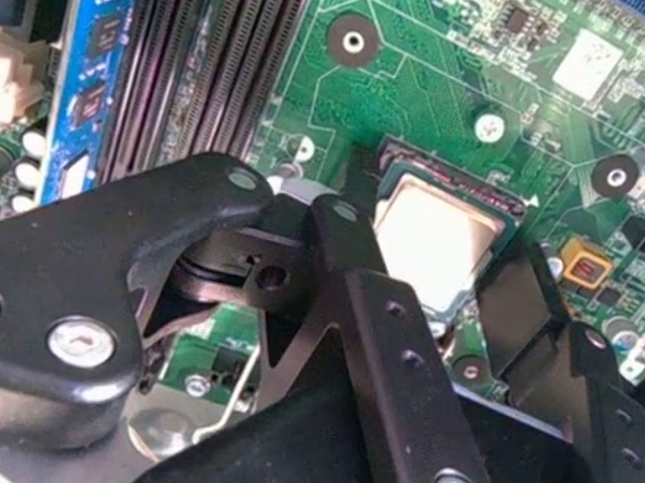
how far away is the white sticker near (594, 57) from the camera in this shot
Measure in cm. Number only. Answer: 13.5
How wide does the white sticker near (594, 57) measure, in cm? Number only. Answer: 1.1
